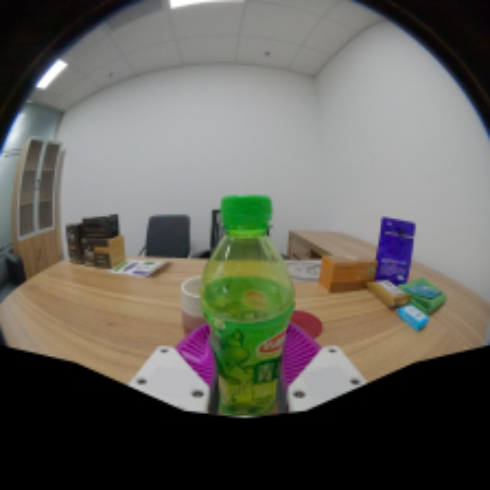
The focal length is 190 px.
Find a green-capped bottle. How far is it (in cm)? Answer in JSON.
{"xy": [248, 296], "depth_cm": 8.5}
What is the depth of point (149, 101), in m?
1.363
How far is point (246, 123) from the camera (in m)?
1.560
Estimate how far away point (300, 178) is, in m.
1.718
